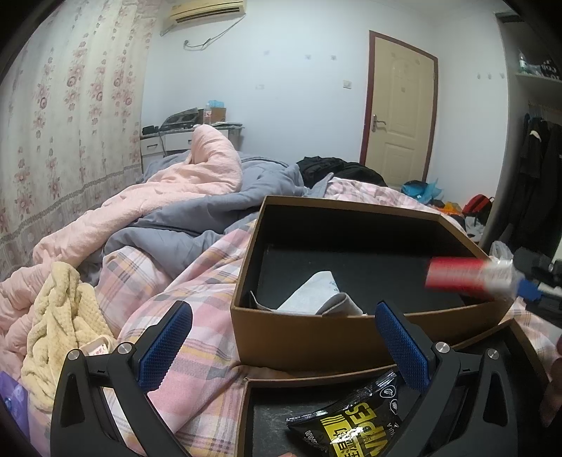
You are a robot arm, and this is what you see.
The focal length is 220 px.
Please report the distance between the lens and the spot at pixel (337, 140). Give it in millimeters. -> About 1968 millimeters
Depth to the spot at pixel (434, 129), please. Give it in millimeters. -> About 1813 millimeters
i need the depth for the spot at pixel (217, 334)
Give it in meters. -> About 0.168 meters
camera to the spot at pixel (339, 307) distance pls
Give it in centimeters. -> About 12.7 centimeters
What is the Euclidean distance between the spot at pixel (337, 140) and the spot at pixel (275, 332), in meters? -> About 2.178 meters
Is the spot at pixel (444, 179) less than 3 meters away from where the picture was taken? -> Yes
